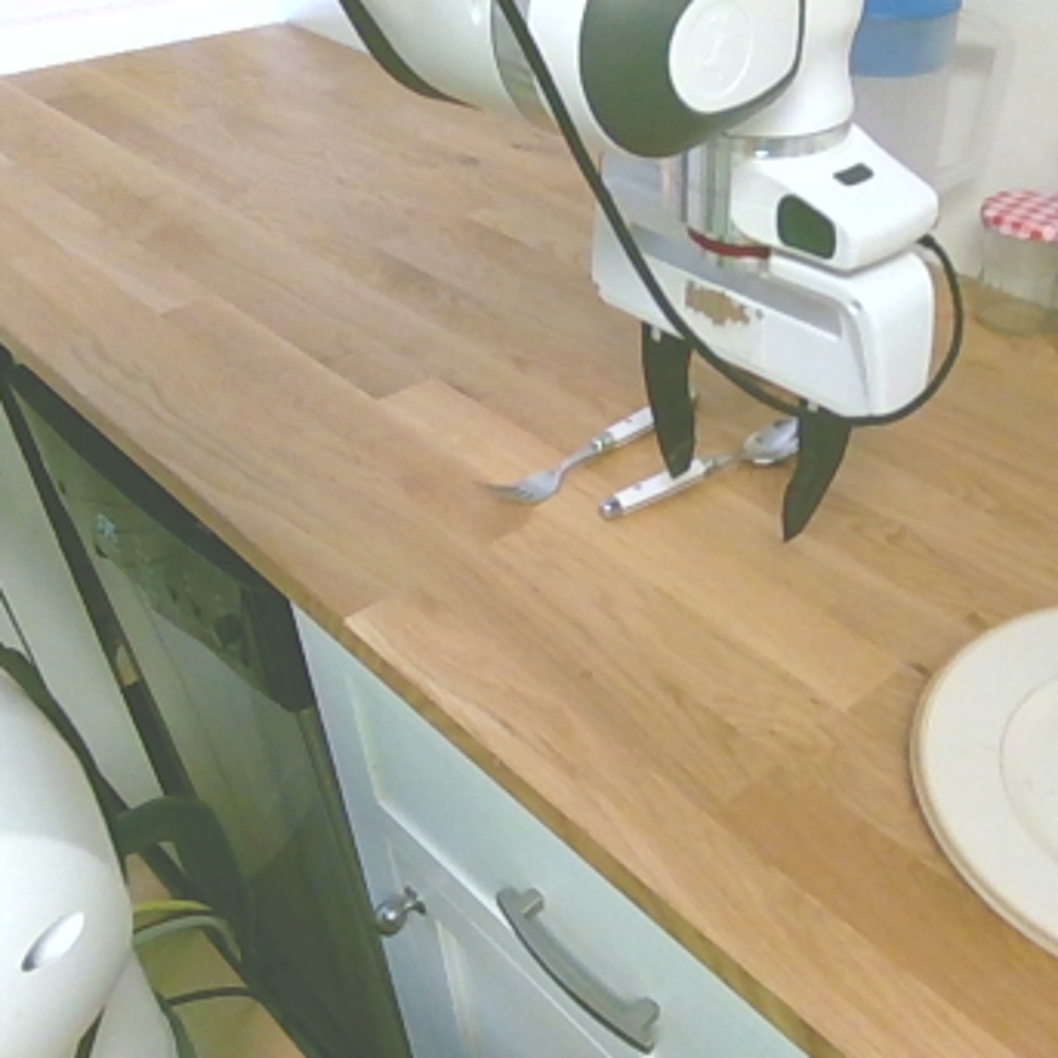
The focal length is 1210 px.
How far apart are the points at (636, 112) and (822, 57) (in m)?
0.114
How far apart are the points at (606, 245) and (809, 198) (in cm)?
15.7
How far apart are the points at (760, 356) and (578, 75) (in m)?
0.194
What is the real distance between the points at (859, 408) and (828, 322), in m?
0.042
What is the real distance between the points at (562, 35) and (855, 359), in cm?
19.7
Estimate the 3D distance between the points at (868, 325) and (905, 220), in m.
0.047
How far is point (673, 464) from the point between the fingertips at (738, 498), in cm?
4.3
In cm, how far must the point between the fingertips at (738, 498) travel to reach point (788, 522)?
4.7
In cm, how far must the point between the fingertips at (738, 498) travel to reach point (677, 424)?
5.4
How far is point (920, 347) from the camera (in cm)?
56.0
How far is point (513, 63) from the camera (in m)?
0.449
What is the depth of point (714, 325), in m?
0.611
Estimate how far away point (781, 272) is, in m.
0.559
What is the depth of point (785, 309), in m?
0.574
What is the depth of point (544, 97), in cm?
45.1
